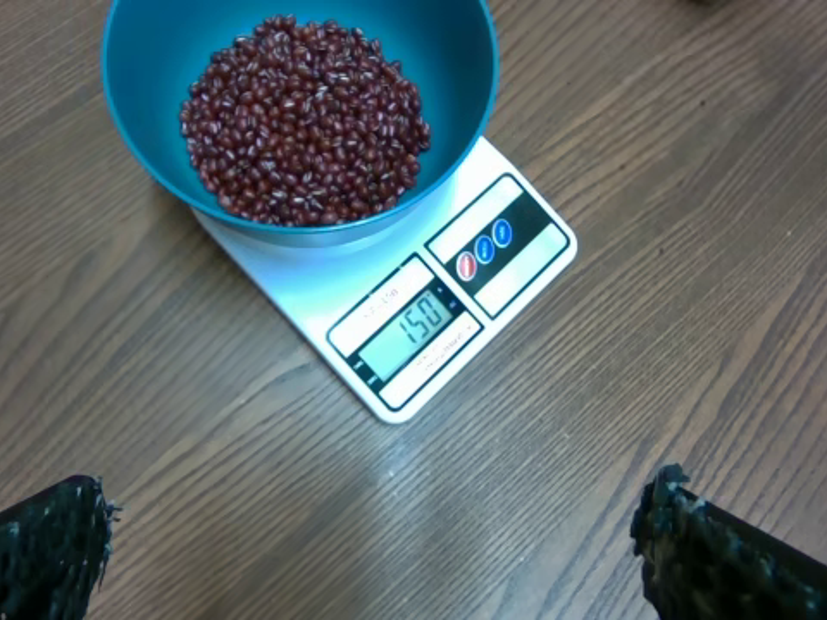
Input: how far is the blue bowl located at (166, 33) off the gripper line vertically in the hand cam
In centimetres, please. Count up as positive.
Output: 7.5
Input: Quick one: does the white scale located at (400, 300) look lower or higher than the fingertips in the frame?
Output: higher
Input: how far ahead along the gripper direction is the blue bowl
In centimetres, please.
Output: 22.6
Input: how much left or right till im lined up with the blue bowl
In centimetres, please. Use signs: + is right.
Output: -10.3
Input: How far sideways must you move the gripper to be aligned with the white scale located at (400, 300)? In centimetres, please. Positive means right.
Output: 1.0
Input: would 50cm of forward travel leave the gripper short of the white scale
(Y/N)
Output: N
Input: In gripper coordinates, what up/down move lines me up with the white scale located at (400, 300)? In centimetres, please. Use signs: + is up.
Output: -5.3
